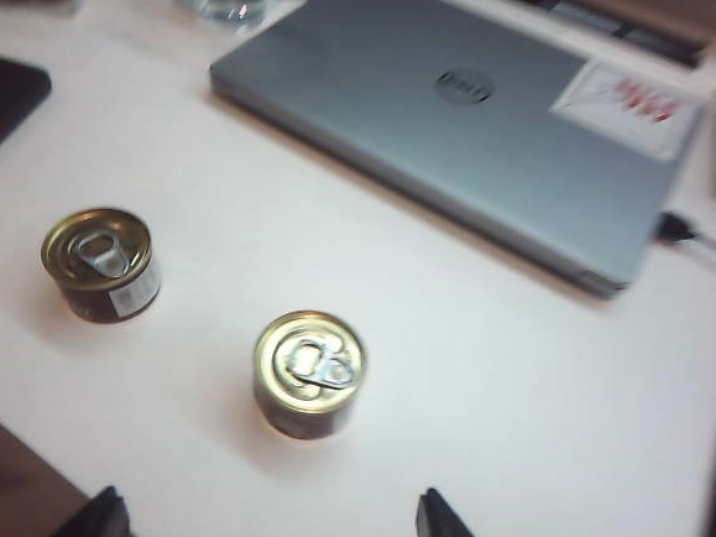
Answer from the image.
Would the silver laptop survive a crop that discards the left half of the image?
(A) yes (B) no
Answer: (A) yes
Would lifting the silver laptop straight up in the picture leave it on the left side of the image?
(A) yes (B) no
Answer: (B) no
